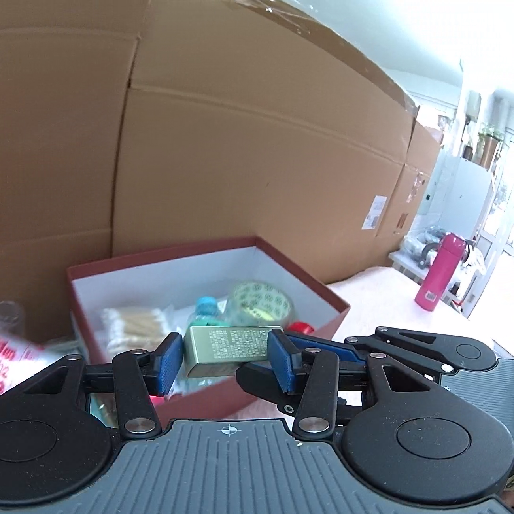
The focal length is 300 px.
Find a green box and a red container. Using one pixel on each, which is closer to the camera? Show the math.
Green box: at (229, 350), depth ~ 14.0 cm
Red container: at (329, 295), depth ~ 36.4 cm
Depths: 14.0 < 36.4
Closer: green box
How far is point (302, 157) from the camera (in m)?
0.420
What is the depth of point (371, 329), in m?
0.494
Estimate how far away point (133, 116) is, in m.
0.260
